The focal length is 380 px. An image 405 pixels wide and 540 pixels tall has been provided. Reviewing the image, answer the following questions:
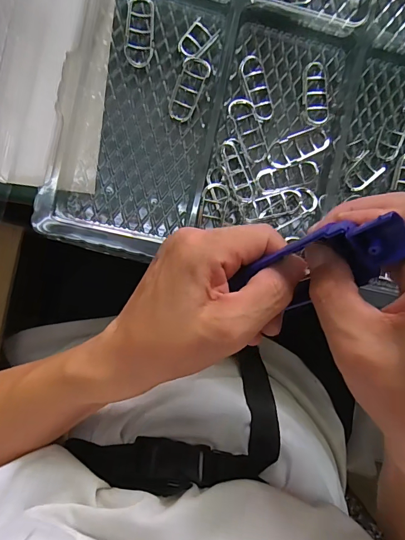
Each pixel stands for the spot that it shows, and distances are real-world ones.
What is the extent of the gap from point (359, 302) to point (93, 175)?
22.4 centimetres

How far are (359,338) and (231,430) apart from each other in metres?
0.164

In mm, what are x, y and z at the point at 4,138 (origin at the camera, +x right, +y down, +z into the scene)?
(-155, -103, 297)

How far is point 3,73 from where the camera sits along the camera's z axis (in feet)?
0.947

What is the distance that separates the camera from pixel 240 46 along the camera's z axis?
314 mm

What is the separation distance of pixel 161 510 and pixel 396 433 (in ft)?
0.492

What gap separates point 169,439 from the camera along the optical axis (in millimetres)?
293

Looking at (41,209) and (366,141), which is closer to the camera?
(41,209)

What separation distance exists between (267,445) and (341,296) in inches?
6.82

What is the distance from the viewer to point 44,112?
31.4cm

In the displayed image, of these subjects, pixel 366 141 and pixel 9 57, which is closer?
pixel 9 57

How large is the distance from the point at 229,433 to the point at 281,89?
11.37 inches

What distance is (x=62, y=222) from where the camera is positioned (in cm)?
28.1

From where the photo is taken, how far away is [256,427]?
315mm

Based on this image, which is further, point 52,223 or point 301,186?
point 301,186

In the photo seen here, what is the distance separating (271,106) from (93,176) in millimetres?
160

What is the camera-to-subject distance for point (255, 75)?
1.038ft

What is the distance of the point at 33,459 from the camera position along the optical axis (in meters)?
0.279

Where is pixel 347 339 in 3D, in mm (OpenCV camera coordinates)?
(72, 34, 187)

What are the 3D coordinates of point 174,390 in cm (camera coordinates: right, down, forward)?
(-2.4, 10.3, 32.3)

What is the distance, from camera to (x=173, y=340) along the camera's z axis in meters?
0.206
